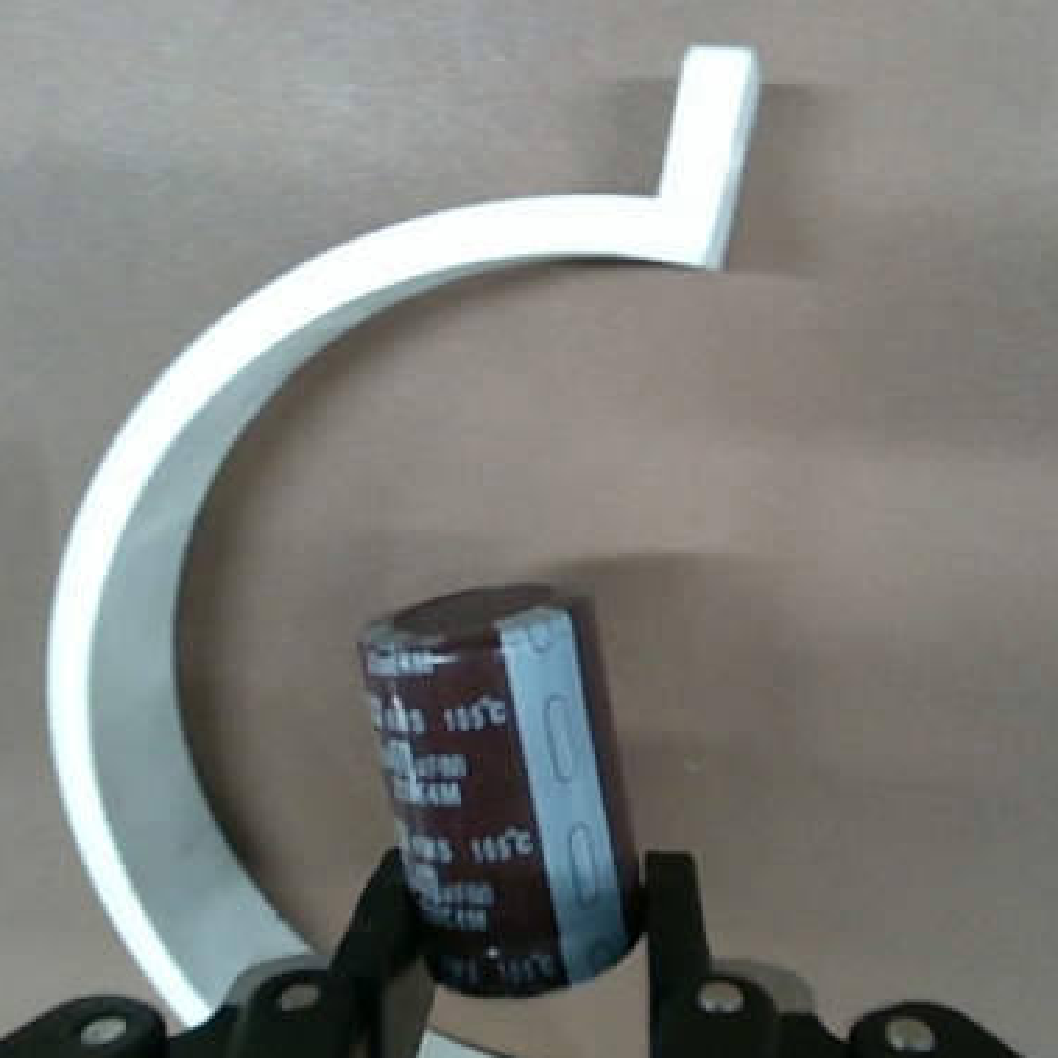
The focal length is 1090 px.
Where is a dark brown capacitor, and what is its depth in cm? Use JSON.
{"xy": [495, 783], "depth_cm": 12.4}
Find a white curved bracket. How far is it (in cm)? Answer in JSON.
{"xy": [149, 587], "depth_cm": 17.0}
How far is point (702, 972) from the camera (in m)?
0.12
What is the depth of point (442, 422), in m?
0.17
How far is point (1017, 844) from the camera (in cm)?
17.3
